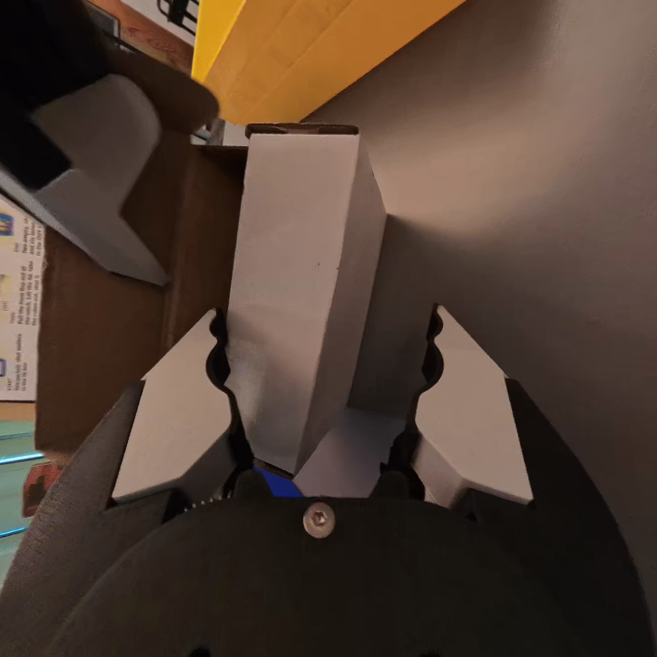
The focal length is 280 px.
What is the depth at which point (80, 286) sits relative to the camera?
11.5 cm

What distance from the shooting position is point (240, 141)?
1.560 feet

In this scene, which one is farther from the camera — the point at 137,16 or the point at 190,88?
the point at 137,16

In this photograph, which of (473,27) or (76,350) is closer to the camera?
(76,350)

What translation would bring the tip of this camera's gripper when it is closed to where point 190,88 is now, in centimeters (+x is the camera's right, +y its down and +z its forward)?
(-5.3, -8.0, -4.5)

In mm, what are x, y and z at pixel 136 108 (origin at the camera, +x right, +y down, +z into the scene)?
(-71, -81, 102)

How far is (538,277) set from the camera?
0.130 metres

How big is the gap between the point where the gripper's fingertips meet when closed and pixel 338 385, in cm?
5.2

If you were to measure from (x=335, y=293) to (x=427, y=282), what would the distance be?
0.085 m

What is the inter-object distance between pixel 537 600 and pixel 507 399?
4.7cm

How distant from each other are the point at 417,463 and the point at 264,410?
0.079 meters

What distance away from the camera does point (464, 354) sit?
9.5 centimetres

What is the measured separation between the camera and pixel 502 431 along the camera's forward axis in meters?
0.070

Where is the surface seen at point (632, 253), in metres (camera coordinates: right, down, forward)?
(0.118, -0.029, 0.107)

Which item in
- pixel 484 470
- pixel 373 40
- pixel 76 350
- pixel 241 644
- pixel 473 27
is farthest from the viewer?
pixel 373 40

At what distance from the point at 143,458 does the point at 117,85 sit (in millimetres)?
122

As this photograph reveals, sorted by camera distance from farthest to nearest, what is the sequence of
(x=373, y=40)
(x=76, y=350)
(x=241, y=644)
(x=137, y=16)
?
(x=137, y=16) > (x=373, y=40) > (x=76, y=350) > (x=241, y=644)

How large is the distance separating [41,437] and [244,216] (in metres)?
0.126

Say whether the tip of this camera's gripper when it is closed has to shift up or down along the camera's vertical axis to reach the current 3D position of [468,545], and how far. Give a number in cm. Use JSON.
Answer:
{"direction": "down", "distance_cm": 5.1}

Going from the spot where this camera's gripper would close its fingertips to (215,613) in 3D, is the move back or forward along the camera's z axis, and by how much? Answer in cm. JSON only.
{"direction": "back", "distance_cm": 11.2}

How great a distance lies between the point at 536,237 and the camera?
13.2 cm

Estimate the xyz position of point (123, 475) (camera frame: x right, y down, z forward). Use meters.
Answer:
(-0.046, 0.033, 0.061)

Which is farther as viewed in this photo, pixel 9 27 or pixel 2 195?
pixel 2 195

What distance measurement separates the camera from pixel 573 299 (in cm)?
12.0

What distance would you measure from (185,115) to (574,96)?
173 mm

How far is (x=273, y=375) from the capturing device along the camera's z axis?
0.415 ft

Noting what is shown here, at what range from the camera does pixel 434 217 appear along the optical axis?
17.5 centimetres
